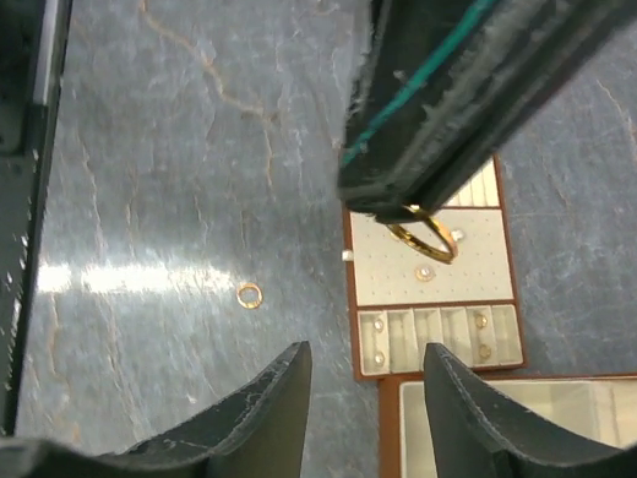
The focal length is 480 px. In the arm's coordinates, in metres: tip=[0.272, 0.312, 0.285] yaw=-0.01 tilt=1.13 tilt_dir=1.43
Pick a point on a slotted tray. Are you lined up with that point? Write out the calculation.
Slotted tray: pixel (473, 259)
Going straight down, the gripper lands at: (289, 394)
Error right in the picture ~ 0.161 m
Error up in the picture ~ 0.121 m
Picture right, in the arm's axes = (cos(yaw), sin(yaw)) = (cos(-0.01), sin(-0.01)) = (1.000, -0.010)
Picture up, in the arm's axes = (-sin(yaw), cos(yaw)) = (0.010, 1.000)
Move = error right * picture right + error up * picture up = 0.161 * (1.000, -0.010) + 0.121 * (0.010, 1.000) = (0.162, 0.119) m
Goal = tip + move = (0.272, 0.312) + (0.162, 0.119) = (0.434, 0.431) m
Length of the move = sqrt(0.162**2 + 0.119**2) = 0.201 m
Lined up (within 0.02 m)? 0.201 >= 0.02, so no
